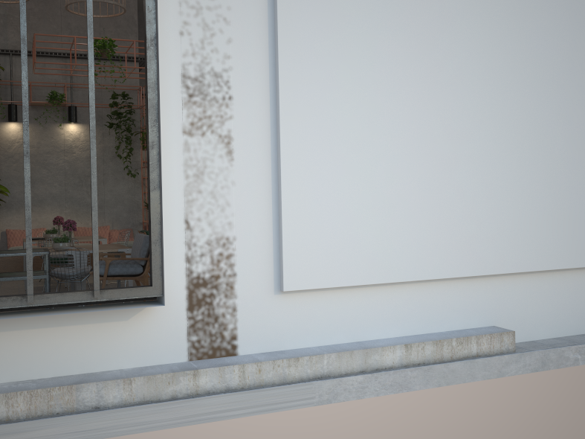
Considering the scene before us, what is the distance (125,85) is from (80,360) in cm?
1081

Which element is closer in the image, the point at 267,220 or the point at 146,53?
the point at 146,53

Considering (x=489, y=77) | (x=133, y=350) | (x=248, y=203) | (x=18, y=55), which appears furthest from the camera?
(x=18, y=55)

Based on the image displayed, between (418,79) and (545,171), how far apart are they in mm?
1726

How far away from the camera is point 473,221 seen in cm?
637

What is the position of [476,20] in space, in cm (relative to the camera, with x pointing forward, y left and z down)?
(633, -178, -192)

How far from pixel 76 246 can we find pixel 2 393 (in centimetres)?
542

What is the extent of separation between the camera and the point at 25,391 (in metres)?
4.64

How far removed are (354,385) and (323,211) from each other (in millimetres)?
1492

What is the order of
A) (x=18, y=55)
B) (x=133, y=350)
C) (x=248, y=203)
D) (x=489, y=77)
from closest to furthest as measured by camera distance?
(x=133, y=350) → (x=248, y=203) → (x=489, y=77) → (x=18, y=55)

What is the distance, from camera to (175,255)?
17.5 feet

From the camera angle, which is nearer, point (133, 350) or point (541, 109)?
point (133, 350)

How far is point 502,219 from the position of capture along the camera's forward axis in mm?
6499

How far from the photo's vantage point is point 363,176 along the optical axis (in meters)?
5.89

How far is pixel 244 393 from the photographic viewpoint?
5.21 m

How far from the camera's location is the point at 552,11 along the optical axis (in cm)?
669

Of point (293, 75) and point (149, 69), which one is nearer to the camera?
point (149, 69)

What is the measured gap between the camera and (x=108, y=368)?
5.14 m

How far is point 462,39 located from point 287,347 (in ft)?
10.9

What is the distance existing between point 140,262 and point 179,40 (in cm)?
283

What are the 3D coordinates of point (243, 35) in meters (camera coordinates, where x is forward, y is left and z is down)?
(5.50, 0.41, -1.55)

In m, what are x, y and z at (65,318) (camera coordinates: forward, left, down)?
(5.00, 1.72, 0.75)

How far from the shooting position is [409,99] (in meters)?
6.06
